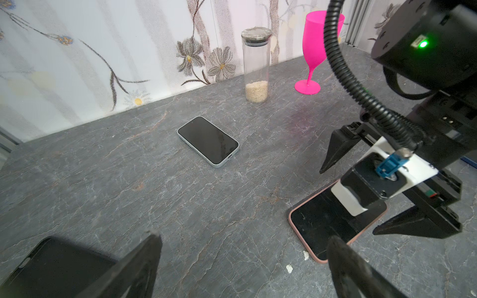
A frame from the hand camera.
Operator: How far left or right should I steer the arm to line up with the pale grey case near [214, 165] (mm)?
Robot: left by 55 mm
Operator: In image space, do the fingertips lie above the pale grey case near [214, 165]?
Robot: no
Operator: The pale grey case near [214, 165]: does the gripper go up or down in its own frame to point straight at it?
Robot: down
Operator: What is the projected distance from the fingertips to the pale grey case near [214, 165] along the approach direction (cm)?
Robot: 21.8 cm
